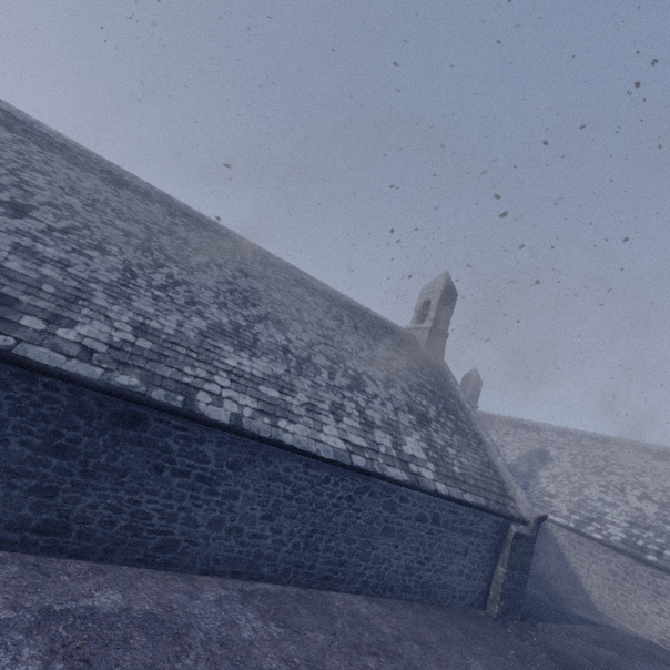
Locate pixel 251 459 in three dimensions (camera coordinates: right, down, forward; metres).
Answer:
(-1.79, 2.67, 7.58)

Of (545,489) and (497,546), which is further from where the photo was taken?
(545,489)

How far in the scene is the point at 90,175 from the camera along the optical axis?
36.0ft

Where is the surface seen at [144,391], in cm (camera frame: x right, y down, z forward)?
(-353, 104, 655)

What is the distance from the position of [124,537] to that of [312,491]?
3.76 metres

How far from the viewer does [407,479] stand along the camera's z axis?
31.0ft

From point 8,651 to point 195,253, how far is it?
31.2 feet

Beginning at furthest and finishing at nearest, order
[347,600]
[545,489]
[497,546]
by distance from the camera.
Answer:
1. [545,489]
2. [497,546]
3. [347,600]

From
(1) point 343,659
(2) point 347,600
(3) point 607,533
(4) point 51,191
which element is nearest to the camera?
(1) point 343,659

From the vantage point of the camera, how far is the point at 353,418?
9.94 meters

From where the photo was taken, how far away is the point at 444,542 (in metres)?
10.2

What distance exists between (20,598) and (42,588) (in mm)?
337

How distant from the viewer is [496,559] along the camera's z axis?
11.3 metres

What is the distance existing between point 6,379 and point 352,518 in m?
7.53

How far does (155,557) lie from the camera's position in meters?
6.64

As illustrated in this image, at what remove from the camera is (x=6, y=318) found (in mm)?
5928

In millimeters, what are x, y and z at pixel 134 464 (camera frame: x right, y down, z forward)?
(-3690, 2384, 6514)

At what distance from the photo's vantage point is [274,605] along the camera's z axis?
698cm

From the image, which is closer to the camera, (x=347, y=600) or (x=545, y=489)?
(x=347, y=600)

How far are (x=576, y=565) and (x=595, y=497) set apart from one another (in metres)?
3.91

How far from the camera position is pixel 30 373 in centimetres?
583

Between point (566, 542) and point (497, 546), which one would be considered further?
point (566, 542)

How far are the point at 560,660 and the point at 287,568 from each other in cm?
788
